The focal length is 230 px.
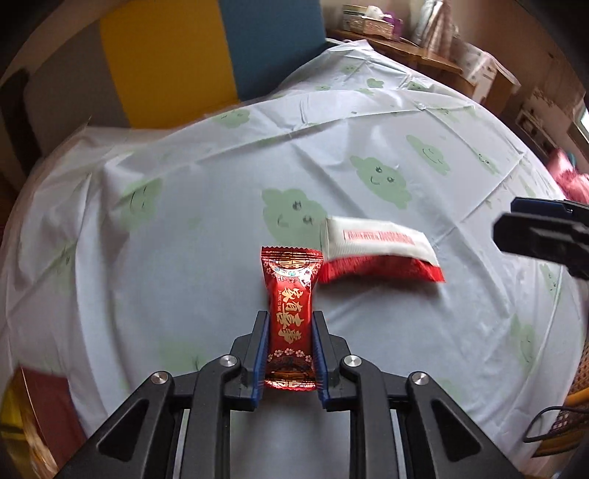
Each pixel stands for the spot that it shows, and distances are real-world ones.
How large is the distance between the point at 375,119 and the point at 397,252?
198mm

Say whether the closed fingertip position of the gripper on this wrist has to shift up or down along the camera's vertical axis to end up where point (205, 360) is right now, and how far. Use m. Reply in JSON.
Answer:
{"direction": "down", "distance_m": 0.024}

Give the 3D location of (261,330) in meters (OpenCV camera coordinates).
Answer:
(-0.012, 0.032, 0.096)

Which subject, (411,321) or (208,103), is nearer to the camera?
(411,321)

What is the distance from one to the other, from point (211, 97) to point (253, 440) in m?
0.812

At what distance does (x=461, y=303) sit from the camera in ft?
0.423

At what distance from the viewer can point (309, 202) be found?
0.168 meters

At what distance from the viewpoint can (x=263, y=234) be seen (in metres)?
0.155

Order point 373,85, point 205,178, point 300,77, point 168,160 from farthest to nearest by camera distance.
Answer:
point 300,77, point 373,85, point 168,160, point 205,178

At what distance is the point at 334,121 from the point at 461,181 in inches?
6.27

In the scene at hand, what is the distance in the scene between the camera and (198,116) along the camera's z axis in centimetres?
59.4

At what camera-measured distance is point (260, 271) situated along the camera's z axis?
14.2 cm

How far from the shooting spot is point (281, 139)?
0.664 feet

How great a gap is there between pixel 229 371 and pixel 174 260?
102 mm

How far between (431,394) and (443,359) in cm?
8.5

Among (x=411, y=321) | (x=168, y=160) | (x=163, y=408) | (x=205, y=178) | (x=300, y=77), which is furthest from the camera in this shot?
(x=300, y=77)

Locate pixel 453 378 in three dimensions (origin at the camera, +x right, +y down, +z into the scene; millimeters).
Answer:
(109, 80, 105)

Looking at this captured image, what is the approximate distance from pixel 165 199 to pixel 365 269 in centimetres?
16.0

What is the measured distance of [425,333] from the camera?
12.2 cm

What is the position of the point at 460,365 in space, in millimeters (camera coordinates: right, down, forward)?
(116, 73, 108)

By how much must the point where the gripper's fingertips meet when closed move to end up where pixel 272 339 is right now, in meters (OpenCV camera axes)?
(-0.008, 0.004, -0.028)

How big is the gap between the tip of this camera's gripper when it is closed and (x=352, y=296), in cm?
4.1

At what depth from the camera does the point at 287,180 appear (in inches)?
7.02

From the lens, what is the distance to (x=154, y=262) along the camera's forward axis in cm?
14.2

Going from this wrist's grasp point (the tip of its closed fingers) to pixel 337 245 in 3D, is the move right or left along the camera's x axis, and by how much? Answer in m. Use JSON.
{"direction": "right", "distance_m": 0.029}

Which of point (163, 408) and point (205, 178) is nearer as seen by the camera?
point (163, 408)

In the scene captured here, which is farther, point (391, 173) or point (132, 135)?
point (132, 135)
